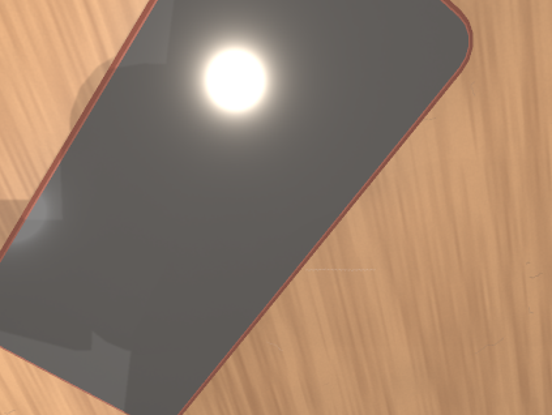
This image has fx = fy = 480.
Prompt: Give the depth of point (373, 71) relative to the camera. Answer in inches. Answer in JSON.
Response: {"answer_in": 5.0}

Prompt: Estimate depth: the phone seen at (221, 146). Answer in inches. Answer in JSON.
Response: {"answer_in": 5.1}

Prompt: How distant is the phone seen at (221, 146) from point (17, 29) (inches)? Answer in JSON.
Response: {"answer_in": 2.4}

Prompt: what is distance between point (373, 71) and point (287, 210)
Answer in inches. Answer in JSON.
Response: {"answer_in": 1.7}

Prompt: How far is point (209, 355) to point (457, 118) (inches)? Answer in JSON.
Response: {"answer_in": 4.1}

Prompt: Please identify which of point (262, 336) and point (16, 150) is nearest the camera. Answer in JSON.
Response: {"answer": "point (16, 150)"}

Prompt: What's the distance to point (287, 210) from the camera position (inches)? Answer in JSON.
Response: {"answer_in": 5.4}

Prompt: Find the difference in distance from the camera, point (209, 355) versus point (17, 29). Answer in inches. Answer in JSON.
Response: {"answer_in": 0.9}

